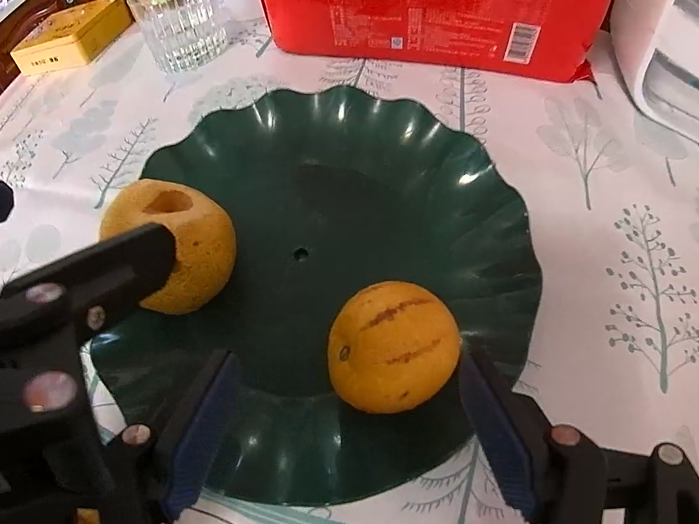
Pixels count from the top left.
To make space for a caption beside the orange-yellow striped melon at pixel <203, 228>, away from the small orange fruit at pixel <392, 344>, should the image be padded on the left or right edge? left
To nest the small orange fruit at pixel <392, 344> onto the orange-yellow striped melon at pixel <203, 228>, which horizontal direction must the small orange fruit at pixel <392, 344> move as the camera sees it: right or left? left
